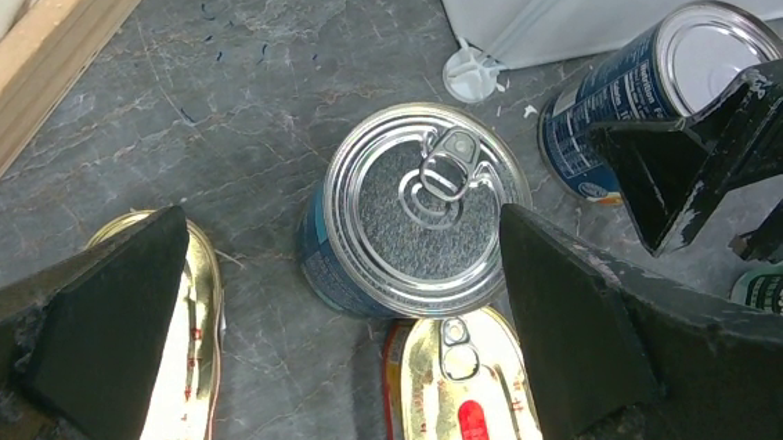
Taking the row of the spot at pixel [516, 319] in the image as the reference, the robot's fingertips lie above it.
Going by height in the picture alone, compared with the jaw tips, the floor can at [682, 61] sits higher.
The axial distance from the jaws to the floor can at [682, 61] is 11.5 cm.
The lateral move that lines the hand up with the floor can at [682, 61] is 16.5 cm right.
